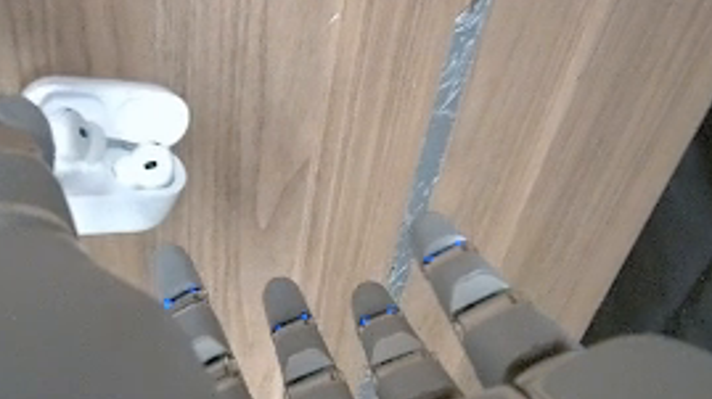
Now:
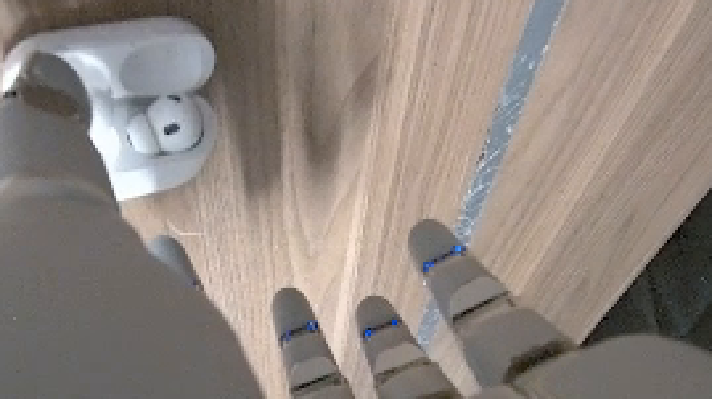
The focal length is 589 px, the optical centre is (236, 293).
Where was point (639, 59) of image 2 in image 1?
[507, 204]
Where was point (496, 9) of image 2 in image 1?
[397, 137]
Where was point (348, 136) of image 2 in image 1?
[285, 226]
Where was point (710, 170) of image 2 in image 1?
[576, 322]
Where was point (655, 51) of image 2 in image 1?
[517, 200]
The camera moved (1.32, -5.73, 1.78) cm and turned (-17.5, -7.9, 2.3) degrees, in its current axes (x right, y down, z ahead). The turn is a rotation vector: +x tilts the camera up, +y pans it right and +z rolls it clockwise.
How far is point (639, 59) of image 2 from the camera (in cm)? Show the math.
Same point in image 1: (507, 204)
Lens distortion: small, but non-square pixels can throw off triangulation
Estimated depth ≈ 29.3 cm
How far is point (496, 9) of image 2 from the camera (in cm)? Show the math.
Same point in image 1: (397, 137)
Lens distortion: small, but non-square pixels can throw off triangulation
Estimated depth ≈ 22.5 cm
